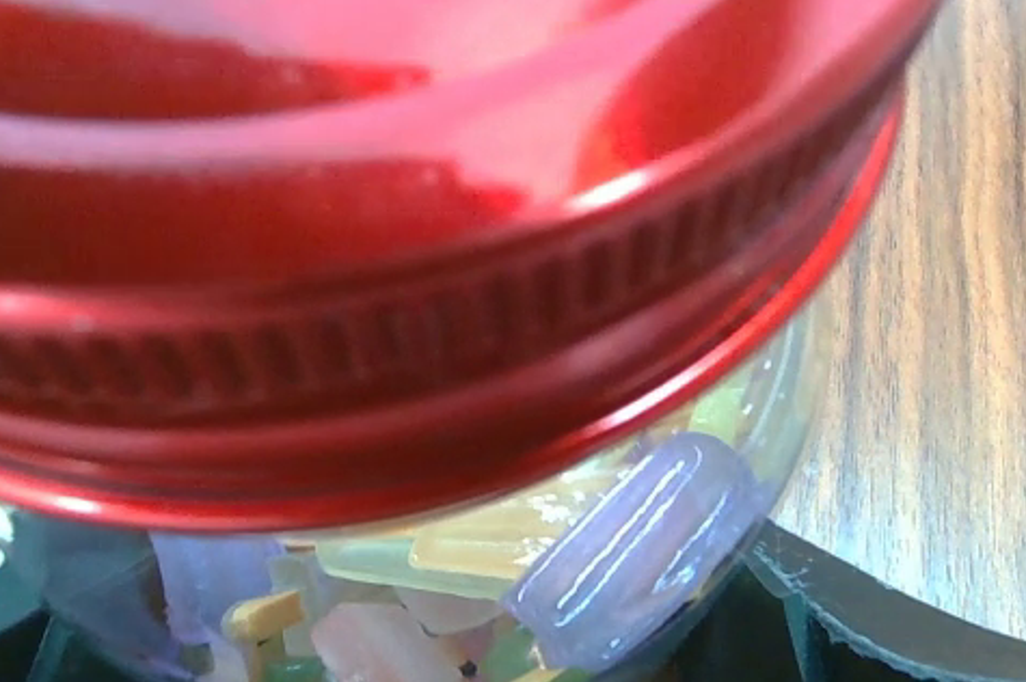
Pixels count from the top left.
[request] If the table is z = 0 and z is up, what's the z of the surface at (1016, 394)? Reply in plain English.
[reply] It's 0.0 in up.
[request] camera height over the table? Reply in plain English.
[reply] It's 5.9 in up.
